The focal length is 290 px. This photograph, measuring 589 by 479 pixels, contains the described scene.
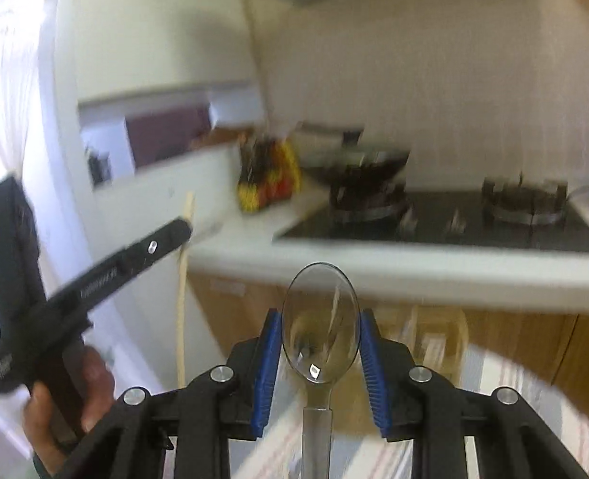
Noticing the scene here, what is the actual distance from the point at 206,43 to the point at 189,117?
0.642m

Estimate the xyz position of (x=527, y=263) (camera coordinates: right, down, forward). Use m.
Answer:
(0.359, 0.035, 0.351)

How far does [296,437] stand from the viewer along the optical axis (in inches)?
12.84

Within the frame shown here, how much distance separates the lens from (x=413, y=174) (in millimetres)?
933

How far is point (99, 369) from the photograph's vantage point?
138 millimetres

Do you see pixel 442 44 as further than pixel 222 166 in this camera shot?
No

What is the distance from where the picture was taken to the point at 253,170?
996 millimetres

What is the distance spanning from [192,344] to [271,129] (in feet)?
2.958

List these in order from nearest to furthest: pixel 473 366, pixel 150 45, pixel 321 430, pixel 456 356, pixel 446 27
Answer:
1. pixel 321 430
2. pixel 456 356
3. pixel 473 366
4. pixel 446 27
5. pixel 150 45

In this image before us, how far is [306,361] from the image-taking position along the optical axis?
0.117 meters

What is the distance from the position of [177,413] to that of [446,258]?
46.8 cm

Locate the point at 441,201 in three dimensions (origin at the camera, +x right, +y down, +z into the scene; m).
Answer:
(0.378, -0.100, 0.692)

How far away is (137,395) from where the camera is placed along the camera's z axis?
0.225 feet

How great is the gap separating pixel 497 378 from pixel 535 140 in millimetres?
757

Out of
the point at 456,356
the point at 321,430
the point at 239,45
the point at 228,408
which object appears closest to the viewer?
the point at 228,408

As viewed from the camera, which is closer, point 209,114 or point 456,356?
point 456,356

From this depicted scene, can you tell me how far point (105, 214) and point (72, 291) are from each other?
69.7cm

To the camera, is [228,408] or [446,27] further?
[446,27]

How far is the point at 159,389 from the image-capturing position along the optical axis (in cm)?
82.7

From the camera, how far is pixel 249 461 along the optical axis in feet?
0.994

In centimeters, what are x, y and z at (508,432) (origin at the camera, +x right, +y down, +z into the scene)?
(5.1, 4.8, 4.6)

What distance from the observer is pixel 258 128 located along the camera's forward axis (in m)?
1.187

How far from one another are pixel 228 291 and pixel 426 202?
1.907ft
